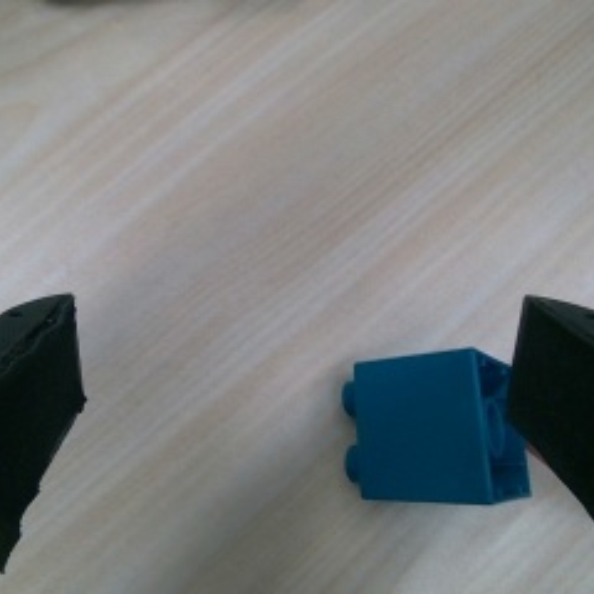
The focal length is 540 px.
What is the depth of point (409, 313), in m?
0.149
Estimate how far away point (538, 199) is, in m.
0.161
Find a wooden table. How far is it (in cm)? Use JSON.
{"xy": [219, 159], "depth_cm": 16.1}
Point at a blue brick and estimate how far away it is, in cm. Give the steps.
Position in the image: (434, 429)
Opposite edges: (422, 356), (441, 500)
Size in pixels = sqrt((441 - 422)**2 + (500 - 356)**2) = 145 px
Physical size ~ 3.1 cm
Depth = focal length * physical size / size in pixels = 540 * 3.1 / 145 = 11.5 cm
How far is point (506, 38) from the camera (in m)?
0.179
